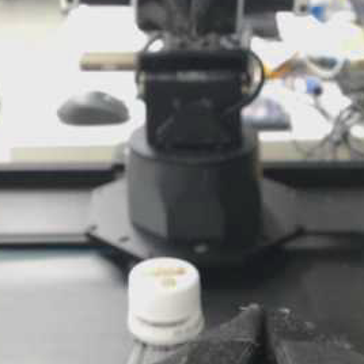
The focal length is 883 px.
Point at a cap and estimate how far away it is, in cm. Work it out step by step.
Position in the image: (163, 298)
Endpoints: (165, 257), (165, 344)
Span in pixels = 344 - 257 = 87 px
Actual span ≈ 4.0 cm
Depth = focal length × actual span / span in pixels = 883 × 4.0 / 87 = 40.6 cm
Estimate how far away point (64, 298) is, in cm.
75.0
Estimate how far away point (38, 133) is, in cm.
118.4
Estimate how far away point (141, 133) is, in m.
0.783
